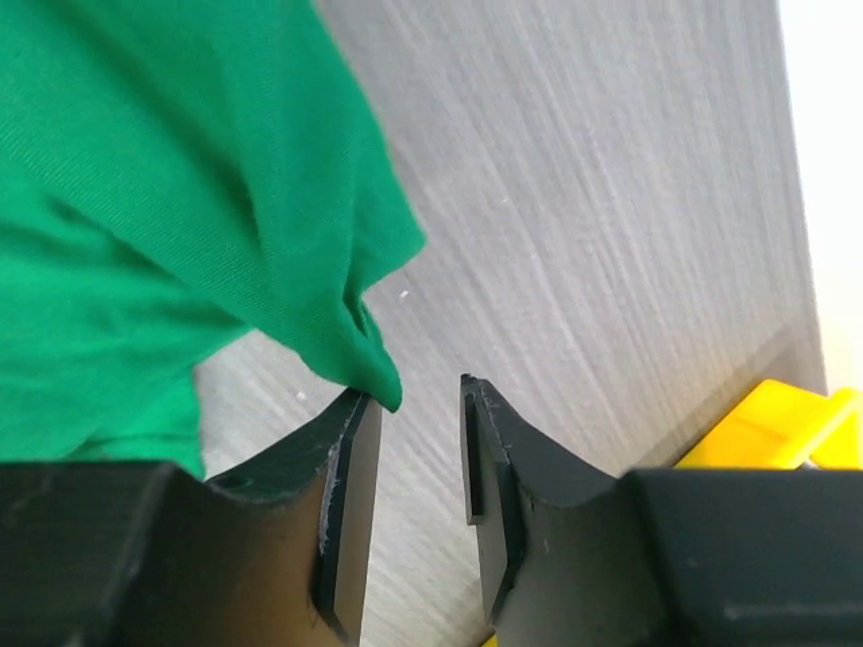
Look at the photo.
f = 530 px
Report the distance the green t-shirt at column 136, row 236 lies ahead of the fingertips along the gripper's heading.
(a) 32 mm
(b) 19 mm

a

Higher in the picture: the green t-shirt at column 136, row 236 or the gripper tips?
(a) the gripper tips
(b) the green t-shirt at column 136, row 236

b

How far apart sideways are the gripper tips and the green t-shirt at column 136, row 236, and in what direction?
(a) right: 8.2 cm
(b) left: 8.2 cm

b

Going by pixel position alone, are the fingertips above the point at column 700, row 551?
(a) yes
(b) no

a

